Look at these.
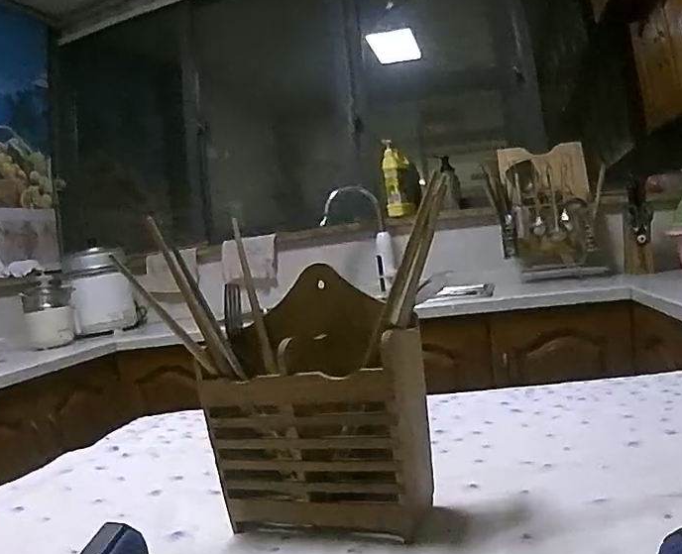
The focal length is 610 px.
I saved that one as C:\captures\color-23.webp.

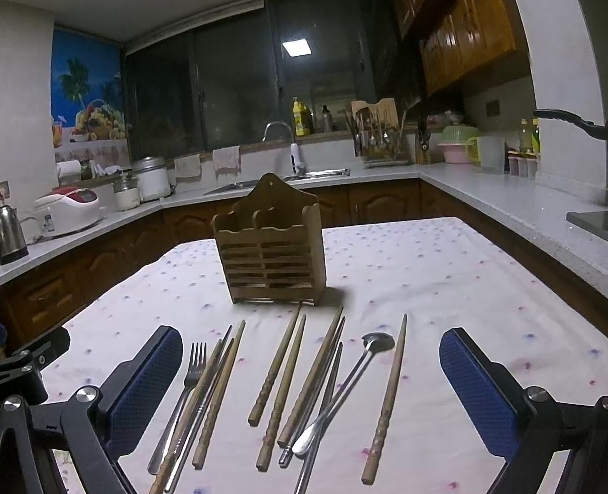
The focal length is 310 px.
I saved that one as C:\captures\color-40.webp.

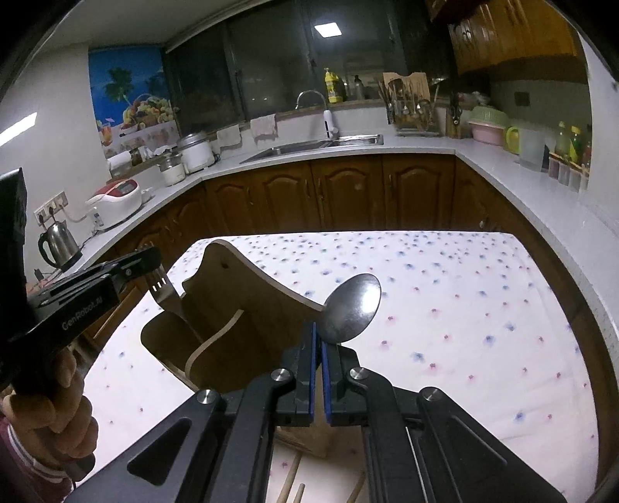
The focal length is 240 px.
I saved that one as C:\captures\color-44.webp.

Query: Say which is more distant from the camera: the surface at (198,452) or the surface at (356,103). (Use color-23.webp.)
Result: The surface at (356,103)
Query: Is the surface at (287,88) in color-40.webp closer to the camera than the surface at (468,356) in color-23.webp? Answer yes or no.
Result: No
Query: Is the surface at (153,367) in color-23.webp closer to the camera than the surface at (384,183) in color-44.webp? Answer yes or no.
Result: No
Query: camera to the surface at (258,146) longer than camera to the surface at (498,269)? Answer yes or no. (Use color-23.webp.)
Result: Yes
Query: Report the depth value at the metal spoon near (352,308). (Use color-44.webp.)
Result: Approximately 10 centimeters
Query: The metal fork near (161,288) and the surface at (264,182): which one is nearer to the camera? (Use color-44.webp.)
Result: The metal fork near (161,288)
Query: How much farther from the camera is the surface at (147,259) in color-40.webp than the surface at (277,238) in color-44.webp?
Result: 98 centimeters
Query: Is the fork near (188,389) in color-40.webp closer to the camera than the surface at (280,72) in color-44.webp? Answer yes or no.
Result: Yes
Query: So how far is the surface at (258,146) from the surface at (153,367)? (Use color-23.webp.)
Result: Approximately 104 centimeters
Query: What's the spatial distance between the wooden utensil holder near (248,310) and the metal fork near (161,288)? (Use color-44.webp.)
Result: Approximately 8 centimeters
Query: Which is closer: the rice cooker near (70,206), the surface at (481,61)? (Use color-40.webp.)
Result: The surface at (481,61)
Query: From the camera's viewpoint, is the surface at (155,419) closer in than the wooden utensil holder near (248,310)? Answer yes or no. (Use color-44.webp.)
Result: No
